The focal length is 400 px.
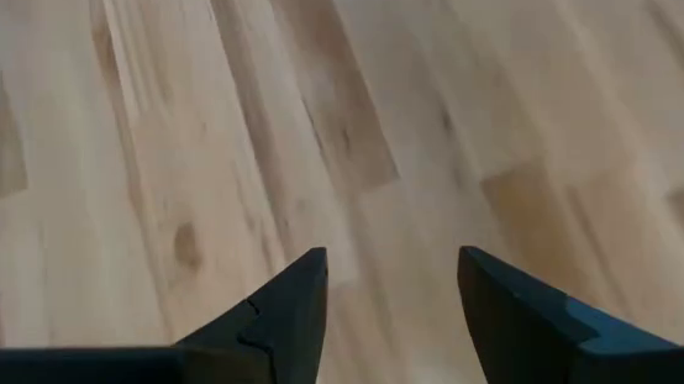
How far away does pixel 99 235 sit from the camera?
29.7cm

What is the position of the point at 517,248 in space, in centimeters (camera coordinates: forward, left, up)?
(23.2, -10.4, -3.4)

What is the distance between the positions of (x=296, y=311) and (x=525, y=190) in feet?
0.670

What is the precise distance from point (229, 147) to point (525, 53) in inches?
8.19

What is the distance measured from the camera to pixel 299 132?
0.276 metres

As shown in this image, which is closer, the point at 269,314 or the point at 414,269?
the point at 269,314

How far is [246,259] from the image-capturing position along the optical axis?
0.268 metres

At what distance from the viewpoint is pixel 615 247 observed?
0.220 meters

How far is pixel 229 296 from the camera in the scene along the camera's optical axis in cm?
26.7

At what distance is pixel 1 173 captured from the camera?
327 millimetres

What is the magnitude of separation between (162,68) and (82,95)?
7.1cm

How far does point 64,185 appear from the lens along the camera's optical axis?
0.312 meters

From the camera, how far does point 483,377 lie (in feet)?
0.735

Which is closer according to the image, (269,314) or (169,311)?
(269,314)

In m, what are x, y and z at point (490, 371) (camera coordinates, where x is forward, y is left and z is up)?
(0.085, -0.032, -0.039)

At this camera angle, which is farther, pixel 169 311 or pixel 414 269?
pixel 169 311

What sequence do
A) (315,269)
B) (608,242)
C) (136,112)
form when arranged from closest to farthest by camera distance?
(315,269) → (608,242) → (136,112)

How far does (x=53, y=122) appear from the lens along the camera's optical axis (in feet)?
1.065

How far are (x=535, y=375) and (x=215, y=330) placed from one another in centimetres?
5.4

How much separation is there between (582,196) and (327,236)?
0.156 meters

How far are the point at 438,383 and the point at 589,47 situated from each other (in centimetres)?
22.5

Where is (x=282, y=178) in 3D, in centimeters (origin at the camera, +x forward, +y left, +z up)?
(27.3, 4.0, 0.9)

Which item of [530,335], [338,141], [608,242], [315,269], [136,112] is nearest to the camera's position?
[530,335]
